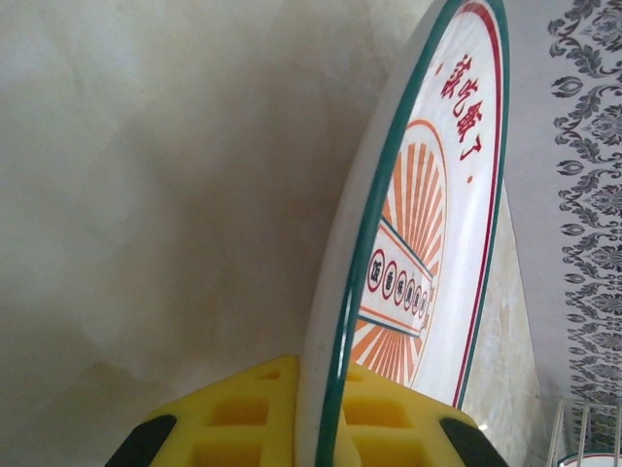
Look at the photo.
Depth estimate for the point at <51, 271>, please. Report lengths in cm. Around 7.2 cm.
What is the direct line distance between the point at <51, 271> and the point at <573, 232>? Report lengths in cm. Looks like 33.8 cm.
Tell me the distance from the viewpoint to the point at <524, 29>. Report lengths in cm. Around 21.3 cm.
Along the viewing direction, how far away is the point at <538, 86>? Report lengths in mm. The depth is 230 mm.
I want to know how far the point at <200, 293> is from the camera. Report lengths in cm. Its depth is about 9.7 cm.
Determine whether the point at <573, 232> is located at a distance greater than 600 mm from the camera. No.
